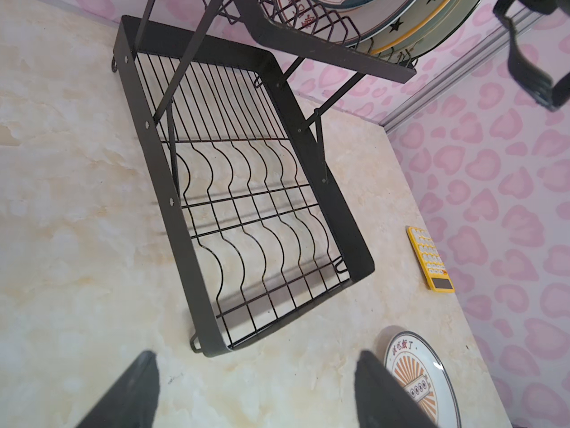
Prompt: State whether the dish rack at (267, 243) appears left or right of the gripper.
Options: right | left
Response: right

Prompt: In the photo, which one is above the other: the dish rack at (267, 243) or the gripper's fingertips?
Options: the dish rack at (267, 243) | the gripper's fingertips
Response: the dish rack at (267, 243)

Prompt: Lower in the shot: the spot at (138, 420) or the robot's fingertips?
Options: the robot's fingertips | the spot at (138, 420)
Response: the spot at (138, 420)

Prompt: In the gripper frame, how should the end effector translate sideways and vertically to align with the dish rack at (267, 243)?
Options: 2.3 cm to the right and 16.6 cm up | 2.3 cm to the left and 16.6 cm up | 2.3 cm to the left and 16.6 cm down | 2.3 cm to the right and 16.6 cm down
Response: 2.3 cm to the right and 16.6 cm down

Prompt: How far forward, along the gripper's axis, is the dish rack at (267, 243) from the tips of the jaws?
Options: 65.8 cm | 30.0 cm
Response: 30.0 cm

